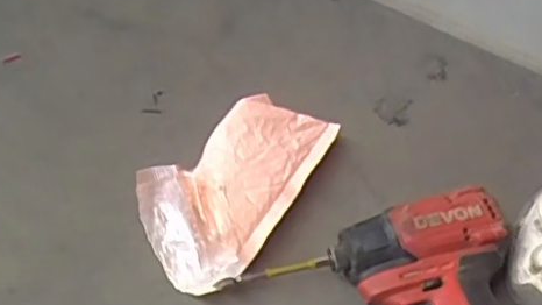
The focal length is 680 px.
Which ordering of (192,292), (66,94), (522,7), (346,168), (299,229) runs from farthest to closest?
1. (522,7)
2. (66,94)
3. (346,168)
4. (299,229)
5. (192,292)

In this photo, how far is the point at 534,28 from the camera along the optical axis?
0.731 m

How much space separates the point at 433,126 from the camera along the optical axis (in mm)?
617

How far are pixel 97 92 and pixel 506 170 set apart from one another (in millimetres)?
379

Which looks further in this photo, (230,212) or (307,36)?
(307,36)

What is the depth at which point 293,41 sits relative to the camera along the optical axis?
699 mm

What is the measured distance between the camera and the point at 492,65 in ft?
2.212

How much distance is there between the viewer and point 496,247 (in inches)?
18.81

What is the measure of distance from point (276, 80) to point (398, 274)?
24.9cm

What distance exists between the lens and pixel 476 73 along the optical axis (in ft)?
2.171

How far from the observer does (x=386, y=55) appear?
68.4 cm

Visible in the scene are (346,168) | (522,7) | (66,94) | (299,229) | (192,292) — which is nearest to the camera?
(192,292)

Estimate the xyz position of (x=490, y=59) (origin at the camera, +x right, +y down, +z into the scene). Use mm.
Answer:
(212, -89, 681)

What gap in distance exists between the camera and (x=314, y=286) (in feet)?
1.655

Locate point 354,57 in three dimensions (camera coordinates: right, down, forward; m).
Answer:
(0.081, -0.093, 0.685)

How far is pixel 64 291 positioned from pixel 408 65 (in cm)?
38.3

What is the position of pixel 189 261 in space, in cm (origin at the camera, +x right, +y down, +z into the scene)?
(-6.0, 7.9, 49.1)

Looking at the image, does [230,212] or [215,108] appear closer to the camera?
[230,212]

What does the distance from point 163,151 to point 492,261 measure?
287 millimetres

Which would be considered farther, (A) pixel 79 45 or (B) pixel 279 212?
(A) pixel 79 45

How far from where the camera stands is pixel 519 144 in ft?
1.942

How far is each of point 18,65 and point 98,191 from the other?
0.642 ft

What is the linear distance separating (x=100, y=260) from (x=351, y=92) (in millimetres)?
279
